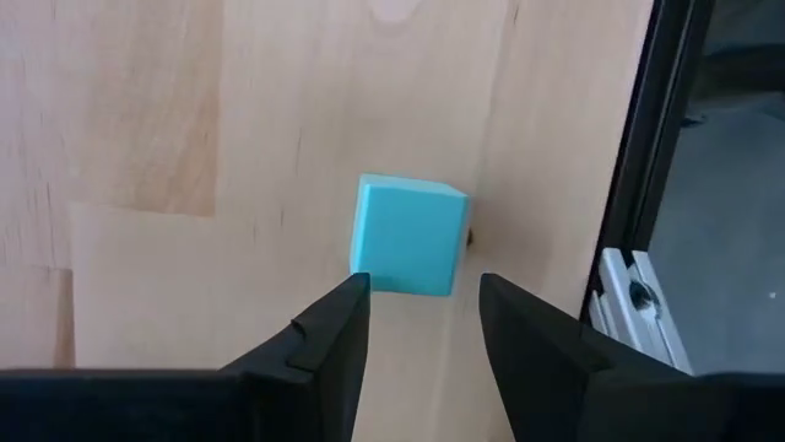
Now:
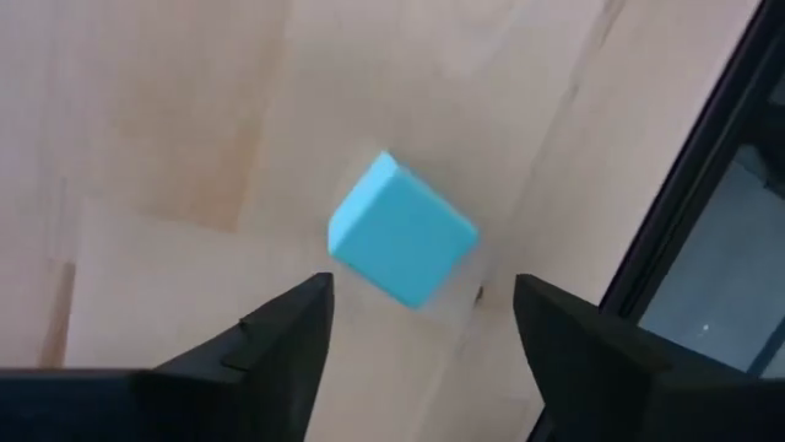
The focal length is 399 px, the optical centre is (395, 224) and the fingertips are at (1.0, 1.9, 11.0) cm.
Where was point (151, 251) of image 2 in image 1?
[140, 245]
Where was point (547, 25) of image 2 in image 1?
out of view
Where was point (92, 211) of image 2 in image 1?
[82, 214]
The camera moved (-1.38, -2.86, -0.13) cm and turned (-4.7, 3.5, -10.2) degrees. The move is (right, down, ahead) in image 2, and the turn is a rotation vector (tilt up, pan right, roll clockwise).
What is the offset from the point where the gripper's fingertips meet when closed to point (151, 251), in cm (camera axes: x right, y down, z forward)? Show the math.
Same point in image 1: (140, 245)
Lens distortion: small
Corrected for the turn = (140, 245) rotated by (4.7, -3.5, 10.2) degrees = (107, 163)
Shift in y = 163 - 251 = -88 px
Pixels from centre = 163 - 224 = -61 px
Depth = (focal length * move down - pixels from centre * move ahead) / shift = (399 * (-2.86) - (-61) * (-0.13)) / (-88) = (-1141.14 - 7.93) / (-88) = -1149.07 / (-88) = 13.1 cm
Right of the camera = (x - centre x) * depth / focal length = (151 - 395) * 13.1 / 399 = -8.0 cm
Down from the camera = (y - centre y) * depth / focal length = (251 - 224) * 13.1 / 399 = 0.9 cm
From the fingertips = (right, down, depth) - fingertips = (-8.0, 0.9, 13.1) - (1.0, 1.9, 11.0) = (-9.0, -1.0, 2.1) cm
Would closing now pinch that exact spot? no
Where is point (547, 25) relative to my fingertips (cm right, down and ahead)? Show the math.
Same point in image 1: out of view, so can't triangulate
Estimated depth: about 12.5 cm
Right of the camera = (x - centre x) * depth / focal length = (547 - 395) * 12.5 / 399 = 4.8 cm
Down from the camera = (y - centre y) * depth / focal length = (25 - 224) * 12.5 / 399 = -6.2 cm
From the fingertips = (right, down, depth) - fingertips = (4.8, -6.2, 12.5) - (1.0, 1.9, 11.0) = (3.8, -8.1, 1.5) cm
Would closing now pinch that exact spot? no
